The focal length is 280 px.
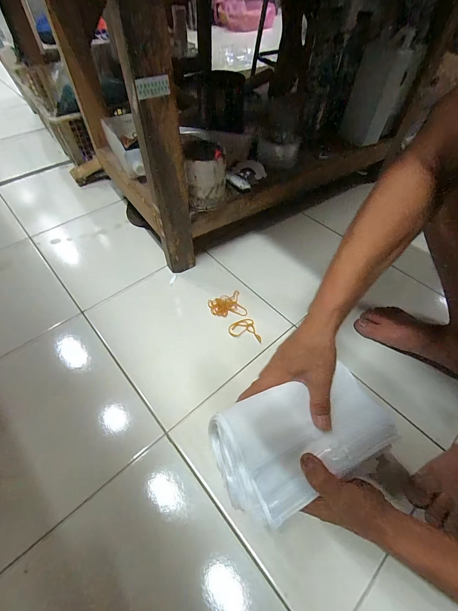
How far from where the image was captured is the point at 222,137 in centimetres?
66.5

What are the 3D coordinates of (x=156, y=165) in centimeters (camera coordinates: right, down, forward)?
(-11.5, -22.2, 44.2)

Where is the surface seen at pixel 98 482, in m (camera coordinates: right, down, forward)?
(-0.197, 0.267, 0.420)

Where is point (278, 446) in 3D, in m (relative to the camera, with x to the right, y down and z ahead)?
(0.055, 0.157, 0.310)

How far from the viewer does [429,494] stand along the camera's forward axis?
375 mm

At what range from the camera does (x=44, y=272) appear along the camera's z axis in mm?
680

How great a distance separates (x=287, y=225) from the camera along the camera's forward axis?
75.7 cm

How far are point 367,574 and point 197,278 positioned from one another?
1.757 ft

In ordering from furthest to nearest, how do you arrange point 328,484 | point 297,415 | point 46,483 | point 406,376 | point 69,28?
point 69,28 → point 406,376 → point 46,483 → point 297,415 → point 328,484

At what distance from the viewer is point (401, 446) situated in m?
0.429

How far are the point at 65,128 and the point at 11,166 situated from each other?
0.614 meters

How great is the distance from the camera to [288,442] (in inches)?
12.33

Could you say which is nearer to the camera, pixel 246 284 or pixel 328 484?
pixel 328 484

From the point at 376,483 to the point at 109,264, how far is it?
721 mm

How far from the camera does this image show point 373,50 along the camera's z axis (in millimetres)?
617

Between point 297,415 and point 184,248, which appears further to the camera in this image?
point 184,248

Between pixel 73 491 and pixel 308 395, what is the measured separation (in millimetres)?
370

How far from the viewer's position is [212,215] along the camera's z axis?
55.0 centimetres

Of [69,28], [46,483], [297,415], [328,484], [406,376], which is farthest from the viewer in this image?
[69,28]

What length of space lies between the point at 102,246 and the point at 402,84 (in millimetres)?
829

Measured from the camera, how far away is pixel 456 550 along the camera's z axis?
0.857 ft

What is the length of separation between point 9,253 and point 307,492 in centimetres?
78.0
